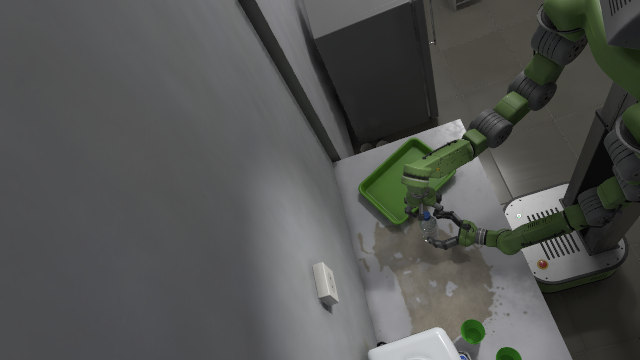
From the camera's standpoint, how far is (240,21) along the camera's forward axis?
1198mm

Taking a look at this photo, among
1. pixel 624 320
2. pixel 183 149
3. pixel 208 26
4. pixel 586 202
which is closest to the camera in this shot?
pixel 183 149

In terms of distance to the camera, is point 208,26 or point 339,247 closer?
point 208,26

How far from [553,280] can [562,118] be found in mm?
1073

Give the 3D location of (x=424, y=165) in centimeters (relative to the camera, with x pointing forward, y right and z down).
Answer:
(127.7, 30.2, -4.2)

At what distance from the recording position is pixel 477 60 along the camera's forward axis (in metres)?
2.950

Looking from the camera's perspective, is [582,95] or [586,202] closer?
[586,202]

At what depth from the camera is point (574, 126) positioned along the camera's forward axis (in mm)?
2541

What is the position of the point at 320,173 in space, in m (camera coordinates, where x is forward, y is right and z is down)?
(1.641, 0.002, -0.024)

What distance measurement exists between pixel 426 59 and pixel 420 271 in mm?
1194

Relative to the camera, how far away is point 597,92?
2591 millimetres

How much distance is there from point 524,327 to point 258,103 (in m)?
1.160

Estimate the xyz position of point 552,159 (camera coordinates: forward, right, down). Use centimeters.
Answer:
(249.3, 131.0, -11.6)

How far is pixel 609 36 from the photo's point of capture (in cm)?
91.9

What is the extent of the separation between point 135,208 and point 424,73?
2.204 metres

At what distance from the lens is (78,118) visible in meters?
0.418

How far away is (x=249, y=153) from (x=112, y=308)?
0.539m

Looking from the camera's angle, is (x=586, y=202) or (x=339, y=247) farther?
(x=339, y=247)

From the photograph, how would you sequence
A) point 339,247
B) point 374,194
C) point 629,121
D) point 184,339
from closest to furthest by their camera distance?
point 184,339, point 629,121, point 339,247, point 374,194

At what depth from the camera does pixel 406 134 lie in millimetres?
2859

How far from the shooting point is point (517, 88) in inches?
53.54

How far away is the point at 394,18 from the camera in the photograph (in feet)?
6.777

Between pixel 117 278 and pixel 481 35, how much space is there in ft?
10.259
